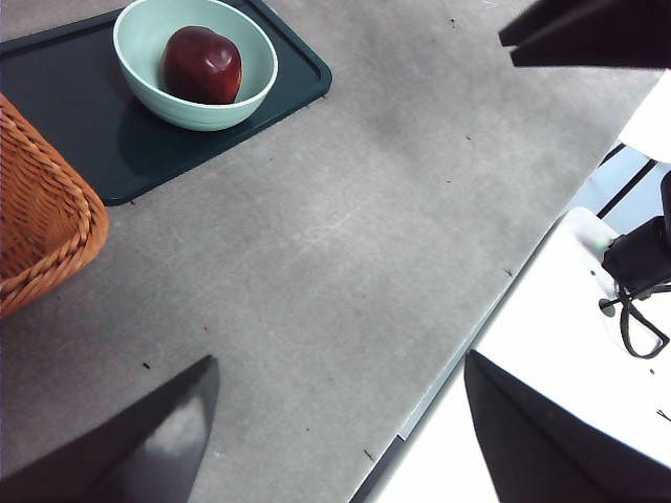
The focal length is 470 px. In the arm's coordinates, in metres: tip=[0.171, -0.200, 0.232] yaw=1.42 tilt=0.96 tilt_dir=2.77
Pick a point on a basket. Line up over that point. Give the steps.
Basket: at (55, 224)
Where the gripper would land: (244, 480)
Error right in the image ~ -0.133 m
Error up in the image ~ 0.129 m
Image right, in the arm's axes = (cos(yaw), sin(yaw)) = (cos(1.42), sin(1.42)) = (0.150, 0.989)
Image up, in the arm's axes = (-sin(yaw), cos(yaw)) = (-0.989, 0.150)
Move = error right * image right + error up * image up = -0.133 * (0.150, 0.989) + 0.129 * (-0.989, 0.150) = (-0.148, -0.112) m
New position = tip + move = (0.171, -0.200) + (-0.148, -0.112) = (0.023, -0.312) m
Length of the move = sqrt((-0.148)**2 + (-0.112)**2) = 0.186 m
Lined up to begin with (within 0.02 m)? 0.186 >= 0.02, so no
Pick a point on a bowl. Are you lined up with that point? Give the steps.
Bowl: at (145, 25)
Where the gripper would land: (244, 480)
Error right in the image ~ -0.118 m
Error up in the image ~ 0.314 m
Image right, in the arm's axes = (cos(yaw), sin(yaw)) = (cos(1.42), sin(1.42)) = (0.150, 0.989)
Image up, in the arm's axes = (-sin(yaw), cos(yaw)) = (-0.989, 0.150)
Move = error right * image right + error up * image up = -0.118 * (0.150, 0.989) + 0.314 * (-0.989, 0.150) = (-0.328, -0.070) m
New position = tip + move = (0.171, -0.200) + (-0.328, -0.070) = (-0.157, -0.270) m
Length of the move = sqrt((-0.328)**2 + (-0.070)**2) = 0.335 m
Lined up (within 0.02 m)? 0.335 >= 0.02, so no
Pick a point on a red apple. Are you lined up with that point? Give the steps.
Red apple: at (201, 65)
Where the gripper would land: (244, 480)
Error right in the image ~ -0.070 m
Error up in the image ~ 0.275 m
Image right, in the arm's axes = (cos(yaw), sin(yaw)) = (cos(1.42), sin(1.42)) = (0.150, 0.989)
Image up, in the arm's axes = (-sin(yaw), cos(yaw)) = (-0.989, 0.150)
Move = error right * image right + error up * image up = -0.070 * (0.150, 0.989) + 0.275 * (-0.989, 0.150) = (-0.282, -0.028) m
New position = tip + move = (0.171, -0.200) + (-0.282, -0.028) = (-0.111, -0.228) m
Length of the move = sqrt((-0.282)**2 + (-0.028)**2) = 0.283 m
Lined up (within 0.02 m)? 0.283 >= 0.02, so no
